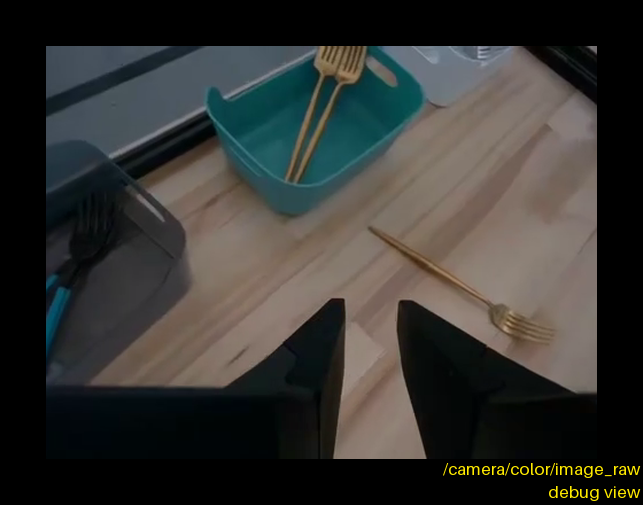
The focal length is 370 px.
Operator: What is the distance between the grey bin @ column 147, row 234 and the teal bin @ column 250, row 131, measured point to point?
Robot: 15.7 centimetres.
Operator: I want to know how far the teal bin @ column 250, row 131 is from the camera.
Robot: 41.8 centimetres.
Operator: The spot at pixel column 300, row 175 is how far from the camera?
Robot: 39.4 centimetres.
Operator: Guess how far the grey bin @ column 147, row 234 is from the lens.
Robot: 36.0 centimetres.
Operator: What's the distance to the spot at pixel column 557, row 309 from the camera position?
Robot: 39.4 centimetres.
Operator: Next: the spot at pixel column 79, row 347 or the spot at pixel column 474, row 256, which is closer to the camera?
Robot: The spot at pixel column 79, row 347.
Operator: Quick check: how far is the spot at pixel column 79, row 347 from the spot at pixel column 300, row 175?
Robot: 25.0 centimetres.
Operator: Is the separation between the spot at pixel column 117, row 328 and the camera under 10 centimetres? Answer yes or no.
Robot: No.
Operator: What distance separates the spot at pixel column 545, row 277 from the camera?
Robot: 41.0 centimetres.
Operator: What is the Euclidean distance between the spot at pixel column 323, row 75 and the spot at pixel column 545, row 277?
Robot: 33.8 centimetres.
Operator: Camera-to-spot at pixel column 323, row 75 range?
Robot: 40.7 centimetres.
